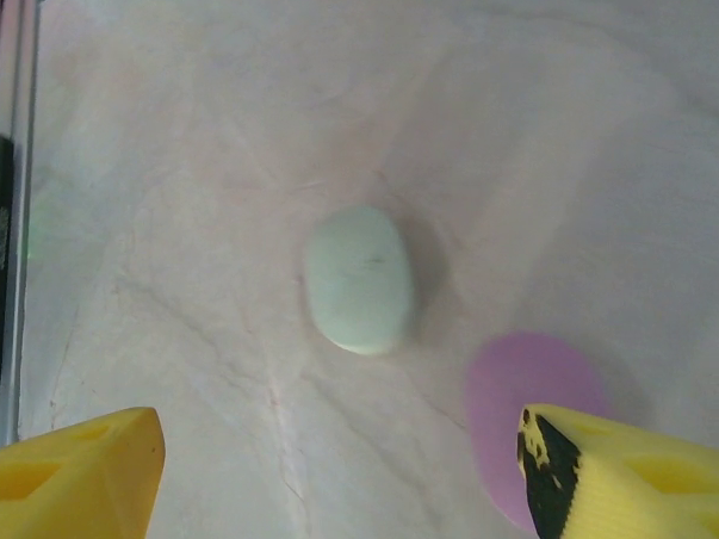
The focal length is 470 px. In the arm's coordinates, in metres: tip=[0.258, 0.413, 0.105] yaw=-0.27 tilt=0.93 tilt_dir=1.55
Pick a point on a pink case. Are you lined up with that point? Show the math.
Pink case: at (522, 375)
Going straight down, the gripper lands at: (419, 450)
Offset right in the image ~ 0.038 m
Offset up in the image ~ 0.020 m
Image right, in the arm's axes = (cos(yaw), sin(yaw)) = (cos(-0.27), sin(-0.27)) = (0.964, -0.267)
Image up, in the arm's axes = (-sin(yaw), cos(yaw)) = (0.267, 0.964)
Move = offset right * image right + offset up * image up = 0.038 * (0.964, -0.267) + 0.020 * (0.267, 0.964) = (0.042, 0.009) m
Goal = tip + move = (0.258, 0.413) + (0.042, 0.009) = (0.300, 0.422) m
Distance to move = sqrt(0.042**2 + 0.009**2) = 0.043 m
Lined up (within 0.02 m)? 0.043 >= 0.02, so no
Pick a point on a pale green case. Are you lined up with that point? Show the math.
Pale green case: at (360, 280)
Going straight down, the gripper lands at: (419, 450)
Offset right in the image ~ -0.013 m
Offset up in the image ~ 0.059 m
Image right, in the arm's axes = (cos(yaw), sin(yaw)) = (cos(-0.27), sin(-0.27)) = (0.964, -0.267)
Image up, in the arm's axes = (-sin(yaw), cos(yaw)) = (0.267, 0.964)
Move = offset right * image right + offset up * image up = -0.013 * (0.964, -0.267) + 0.059 * (0.267, 0.964) = (0.003, 0.060) m
Goal = tip + move = (0.258, 0.413) + (0.003, 0.060) = (0.261, 0.473) m
Distance to move = sqrt(0.003**2 + 0.060**2) = 0.060 m
Lined up (within 0.02 m)? 0.060 >= 0.02, so no
